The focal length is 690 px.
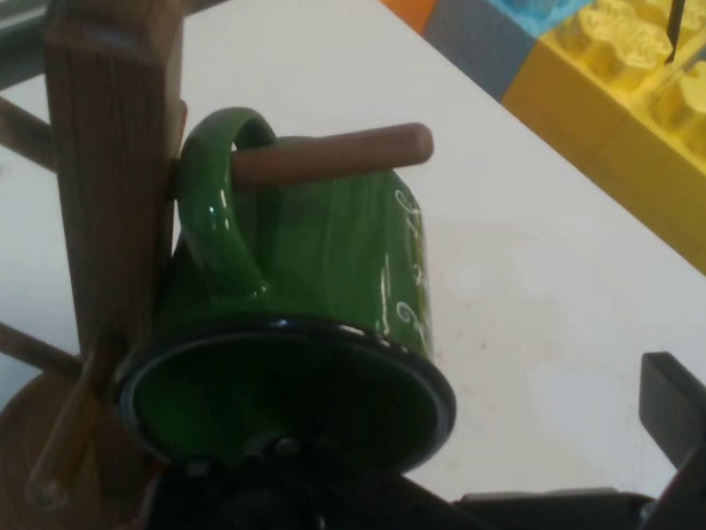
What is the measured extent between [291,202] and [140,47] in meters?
0.06

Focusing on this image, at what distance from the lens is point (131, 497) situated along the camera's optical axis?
339 mm

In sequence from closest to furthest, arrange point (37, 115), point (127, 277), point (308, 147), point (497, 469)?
point (308, 147)
point (127, 277)
point (497, 469)
point (37, 115)

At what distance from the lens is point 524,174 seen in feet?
1.94

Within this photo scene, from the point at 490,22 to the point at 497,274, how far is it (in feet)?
1.64

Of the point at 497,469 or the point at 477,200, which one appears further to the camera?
the point at 477,200

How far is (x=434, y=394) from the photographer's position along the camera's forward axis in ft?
0.56

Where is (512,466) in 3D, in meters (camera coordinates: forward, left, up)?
(0.441, -0.101, -0.128)

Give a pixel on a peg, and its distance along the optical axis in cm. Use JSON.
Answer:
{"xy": [334, 158], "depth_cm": 15.0}

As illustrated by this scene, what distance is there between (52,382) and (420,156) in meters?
0.30

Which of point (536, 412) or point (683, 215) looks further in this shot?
point (683, 215)

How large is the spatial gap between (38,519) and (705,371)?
0.46 m

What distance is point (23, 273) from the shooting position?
42.6 centimetres

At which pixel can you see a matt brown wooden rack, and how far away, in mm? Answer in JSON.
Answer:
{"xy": [110, 165], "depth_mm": 148}

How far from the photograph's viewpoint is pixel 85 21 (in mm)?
123

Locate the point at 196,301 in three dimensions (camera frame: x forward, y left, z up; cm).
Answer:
(16.5, 3.7, -0.9)

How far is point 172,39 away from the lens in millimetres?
133

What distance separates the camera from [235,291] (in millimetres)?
159

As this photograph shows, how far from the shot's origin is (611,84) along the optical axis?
0.86 m
